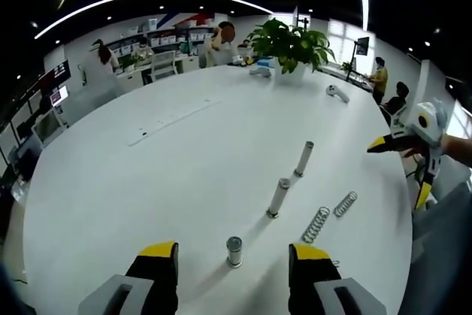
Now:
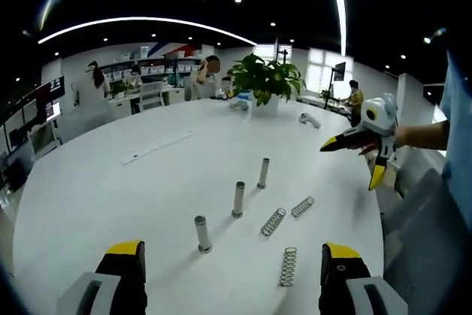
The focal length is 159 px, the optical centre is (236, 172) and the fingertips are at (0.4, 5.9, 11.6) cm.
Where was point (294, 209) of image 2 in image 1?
[337, 207]
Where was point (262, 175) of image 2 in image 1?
[302, 161]
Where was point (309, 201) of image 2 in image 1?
[352, 197]
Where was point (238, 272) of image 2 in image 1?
[275, 290]
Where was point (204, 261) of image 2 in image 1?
[234, 276]
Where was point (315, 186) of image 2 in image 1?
[356, 175]
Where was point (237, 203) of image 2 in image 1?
[275, 202]
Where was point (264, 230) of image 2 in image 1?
[305, 236]
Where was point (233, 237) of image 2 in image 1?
[269, 244]
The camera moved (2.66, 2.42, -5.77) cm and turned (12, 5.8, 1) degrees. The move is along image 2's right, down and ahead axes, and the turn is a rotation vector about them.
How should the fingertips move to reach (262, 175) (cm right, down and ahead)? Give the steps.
Match in image 1: (302, 161)
Lens distortion: too large to triangulate
Estimated depth ≈ 27.8 cm
Right of the camera ≈ 4.7 cm
Down from the camera ≈ 0.6 cm
From the fingertips = (right, down, depth) - fingertips = (4.7, 0.6, 27.8) - (0.4, 5.9, 11.6) = (4.3, -5.3, 16.2) cm
Between the fingers? no
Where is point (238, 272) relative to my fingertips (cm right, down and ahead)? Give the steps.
Match in image 1: (275, 290)
Lens distortion: too large to triangulate
Estimated depth ≈ 15.8 cm
Right of the camera ≈ 0.3 cm
Down from the camera ≈ 11.6 cm
From the fingertips = (right, down, depth) - fingertips = (0.3, 11.6, 15.8) - (0.4, 5.9, 11.6) = (-0.1, 5.7, 4.2) cm
Between the fingers? no
